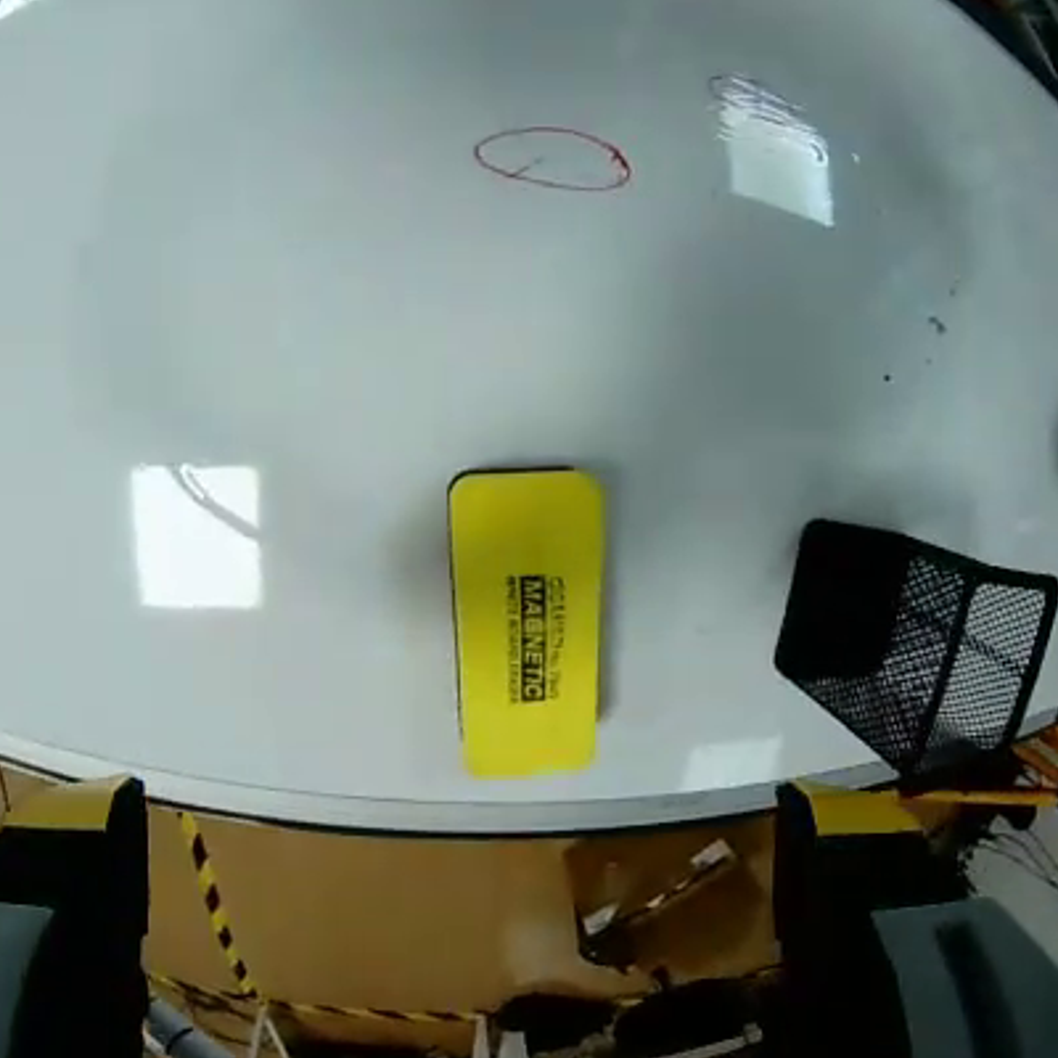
Width of the yellow eraser please.
0.048 m

